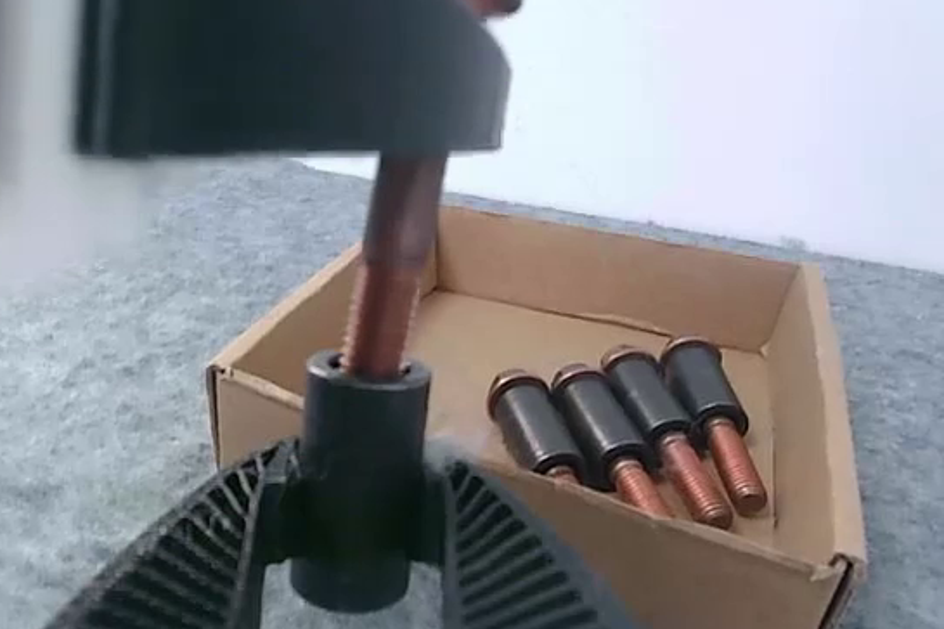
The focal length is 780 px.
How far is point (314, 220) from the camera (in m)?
0.498
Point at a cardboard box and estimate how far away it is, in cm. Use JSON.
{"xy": [530, 295], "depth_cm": 41.2}
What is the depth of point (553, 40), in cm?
52.3
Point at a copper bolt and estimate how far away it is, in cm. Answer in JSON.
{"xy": [730, 453], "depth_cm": 29.0}
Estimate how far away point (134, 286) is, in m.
0.411
